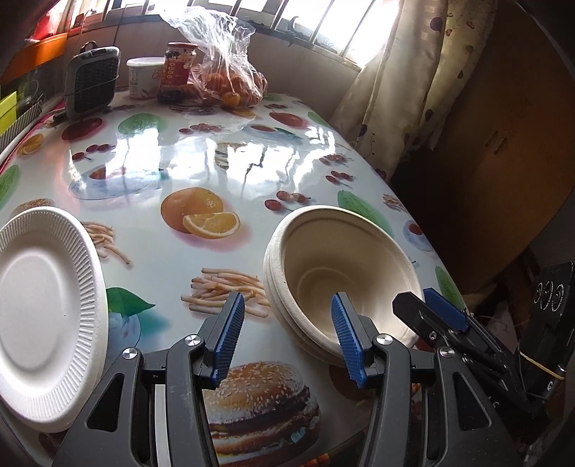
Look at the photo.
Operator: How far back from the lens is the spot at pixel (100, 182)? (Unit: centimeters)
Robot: About 17.7 centimeters.
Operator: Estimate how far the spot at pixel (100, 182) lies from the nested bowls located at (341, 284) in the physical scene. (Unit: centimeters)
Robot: Straight line: 27.9 centimeters.
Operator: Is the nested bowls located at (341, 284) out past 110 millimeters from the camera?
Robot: Yep
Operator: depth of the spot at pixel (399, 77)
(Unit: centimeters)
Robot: Around 44.5 centimeters.
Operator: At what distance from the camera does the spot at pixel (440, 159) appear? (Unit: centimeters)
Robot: Looks like 79.7 centimeters.
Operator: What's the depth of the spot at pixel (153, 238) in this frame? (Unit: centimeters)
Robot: The depth is 16.9 centimeters.
